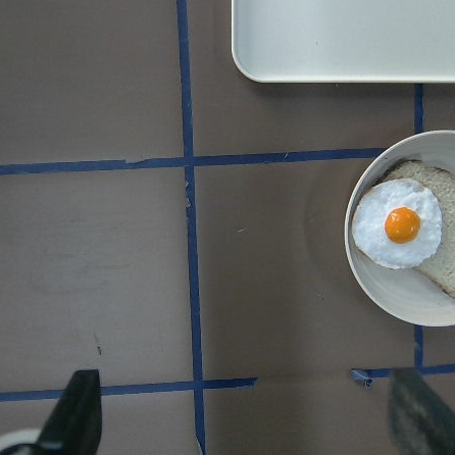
The lateral correction needed for the plate at (404, 307) is to the right.
Projected onto the approach axis, the distance from the fingertips to the plate at (404, 307) comes to 32.4 centimetres.
